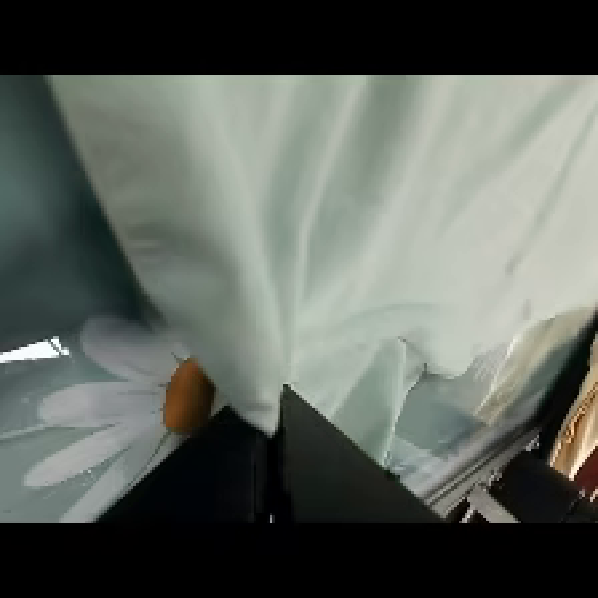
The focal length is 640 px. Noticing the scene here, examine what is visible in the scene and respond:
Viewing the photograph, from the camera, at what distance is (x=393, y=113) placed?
0.203 meters

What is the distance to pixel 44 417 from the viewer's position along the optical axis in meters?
0.156

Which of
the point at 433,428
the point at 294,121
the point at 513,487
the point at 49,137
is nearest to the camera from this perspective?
the point at 49,137

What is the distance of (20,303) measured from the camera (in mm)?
135

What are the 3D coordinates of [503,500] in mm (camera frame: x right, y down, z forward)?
(227, 193, 648)

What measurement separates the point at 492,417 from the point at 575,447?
281 millimetres

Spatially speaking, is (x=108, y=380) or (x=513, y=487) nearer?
(x=108, y=380)

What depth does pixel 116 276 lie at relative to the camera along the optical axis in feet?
0.491

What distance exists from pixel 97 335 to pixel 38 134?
0.052m

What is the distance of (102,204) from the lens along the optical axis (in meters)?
0.138

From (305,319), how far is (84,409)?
0.090m

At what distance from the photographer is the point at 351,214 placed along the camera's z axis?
21.6 centimetres

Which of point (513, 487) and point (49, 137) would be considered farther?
point (513, 487)

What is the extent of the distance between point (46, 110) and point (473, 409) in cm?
43.8

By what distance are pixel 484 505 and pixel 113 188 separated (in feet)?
1.825

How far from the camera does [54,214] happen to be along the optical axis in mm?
130

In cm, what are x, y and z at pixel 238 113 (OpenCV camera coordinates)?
(-0.9, -4.7, 15.3)

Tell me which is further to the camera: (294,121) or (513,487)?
(513,487)

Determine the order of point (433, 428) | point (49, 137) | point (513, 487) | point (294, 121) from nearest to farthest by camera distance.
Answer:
point (49, 137), point (294, 121), point (433, 428), point (513, 487)

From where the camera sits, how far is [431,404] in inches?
15.98

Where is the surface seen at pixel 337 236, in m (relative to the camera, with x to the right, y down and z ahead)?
(0.020, -0.025, 0.217)

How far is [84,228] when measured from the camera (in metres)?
0.137
